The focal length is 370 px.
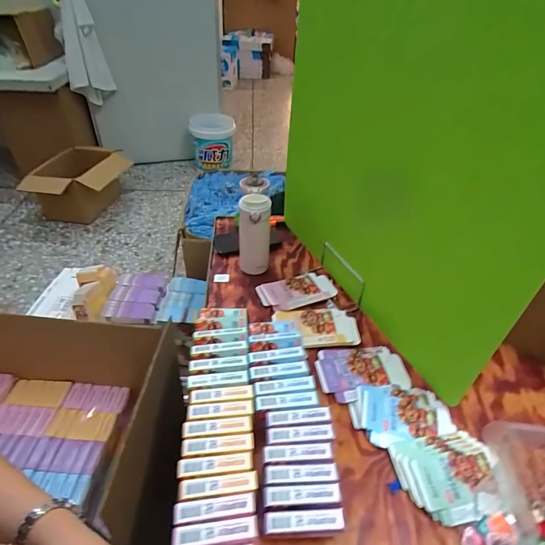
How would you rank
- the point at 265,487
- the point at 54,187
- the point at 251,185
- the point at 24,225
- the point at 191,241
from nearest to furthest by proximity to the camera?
1. the point at 265,487
2. the point at 251,185
3. the point at 191,241
4. the point at 54,187
5. the point at 24,225

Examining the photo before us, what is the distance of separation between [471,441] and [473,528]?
116mm

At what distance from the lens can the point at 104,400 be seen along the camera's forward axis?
2.871ft

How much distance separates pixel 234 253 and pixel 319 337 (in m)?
0.333

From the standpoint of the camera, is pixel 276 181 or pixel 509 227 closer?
pixel 509 227

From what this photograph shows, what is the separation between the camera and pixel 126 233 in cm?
214.7

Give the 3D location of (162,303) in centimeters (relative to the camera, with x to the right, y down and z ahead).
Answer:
(-32.1, 9.1, 107.7)

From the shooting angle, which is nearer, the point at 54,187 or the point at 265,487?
the point at 265,487

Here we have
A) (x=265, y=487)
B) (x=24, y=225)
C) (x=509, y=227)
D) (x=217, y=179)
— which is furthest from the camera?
(x=24, y=225)

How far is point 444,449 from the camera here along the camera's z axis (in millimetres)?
557

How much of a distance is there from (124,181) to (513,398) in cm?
269.3

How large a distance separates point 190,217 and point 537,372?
1025 mm

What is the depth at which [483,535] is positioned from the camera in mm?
487

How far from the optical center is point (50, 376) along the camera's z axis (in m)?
0.896

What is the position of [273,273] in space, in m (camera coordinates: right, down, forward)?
(0.003, 0.002, 0.886)

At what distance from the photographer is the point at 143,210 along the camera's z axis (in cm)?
233.8

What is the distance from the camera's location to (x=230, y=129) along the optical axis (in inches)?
98.39

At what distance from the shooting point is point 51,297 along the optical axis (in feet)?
4.058

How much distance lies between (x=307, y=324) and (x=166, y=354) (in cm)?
39.7

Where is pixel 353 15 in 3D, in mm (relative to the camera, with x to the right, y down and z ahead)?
(118, -375, 538)

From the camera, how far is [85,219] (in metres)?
2.357

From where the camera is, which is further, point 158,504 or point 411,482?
point 158,504

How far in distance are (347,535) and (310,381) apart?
0.201m
